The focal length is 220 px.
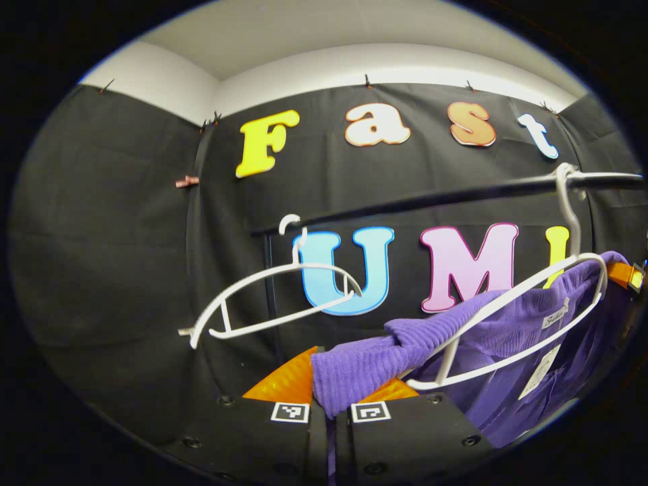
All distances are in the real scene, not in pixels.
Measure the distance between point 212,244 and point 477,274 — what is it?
1.000 meters

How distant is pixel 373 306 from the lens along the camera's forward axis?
2.060 feet

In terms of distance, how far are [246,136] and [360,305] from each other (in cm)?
92.3

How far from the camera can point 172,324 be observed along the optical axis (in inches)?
26.82

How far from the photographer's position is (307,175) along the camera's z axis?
0.726 meters

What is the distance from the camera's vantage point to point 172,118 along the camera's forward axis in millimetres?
746

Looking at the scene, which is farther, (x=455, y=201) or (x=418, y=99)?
(x=418, y=99)

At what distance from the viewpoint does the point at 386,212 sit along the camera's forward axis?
0.233 m

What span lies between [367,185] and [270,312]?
51.4cm

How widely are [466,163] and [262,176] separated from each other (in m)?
0.749

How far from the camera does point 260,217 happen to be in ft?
2.525

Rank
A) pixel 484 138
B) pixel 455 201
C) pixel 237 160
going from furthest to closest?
pixel 237 160 → pixel 484 138 → pixel 455 201

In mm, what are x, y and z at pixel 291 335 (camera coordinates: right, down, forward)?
(-116, 371, 697)

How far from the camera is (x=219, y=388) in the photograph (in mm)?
731

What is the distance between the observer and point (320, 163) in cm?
71.6

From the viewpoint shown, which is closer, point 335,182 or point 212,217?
point 335,182

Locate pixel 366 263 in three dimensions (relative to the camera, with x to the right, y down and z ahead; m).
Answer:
(0.130, 0.071, 0.642)
